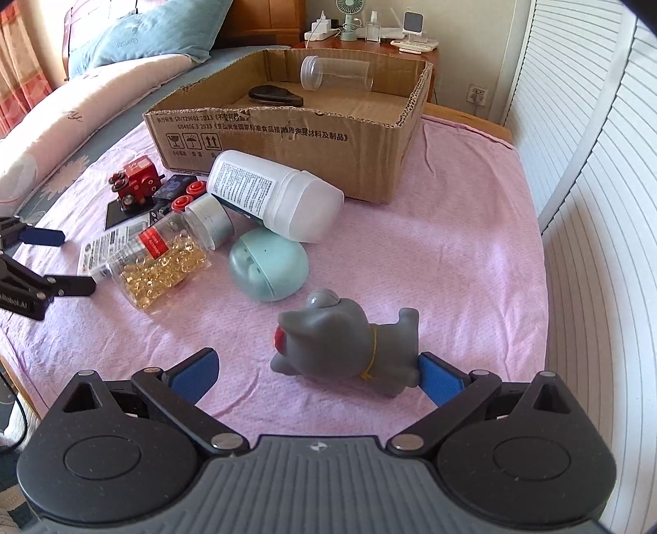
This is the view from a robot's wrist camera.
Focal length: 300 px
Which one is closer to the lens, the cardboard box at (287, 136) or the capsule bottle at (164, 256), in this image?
The capsule bottle is closest.

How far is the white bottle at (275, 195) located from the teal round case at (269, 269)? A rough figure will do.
It's about 5 cm.

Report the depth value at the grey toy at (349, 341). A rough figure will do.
About 12 cm from the camera.

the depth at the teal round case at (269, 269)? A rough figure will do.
Looks like 19 cm.

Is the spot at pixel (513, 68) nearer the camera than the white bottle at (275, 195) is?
nope

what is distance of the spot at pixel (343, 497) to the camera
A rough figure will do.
The camera is 4 cm from the spot at pixel (343, 497).

